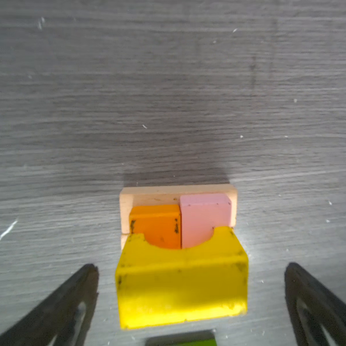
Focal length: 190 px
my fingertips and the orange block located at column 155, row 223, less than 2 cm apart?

No.

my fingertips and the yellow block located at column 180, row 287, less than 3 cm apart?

Yes.

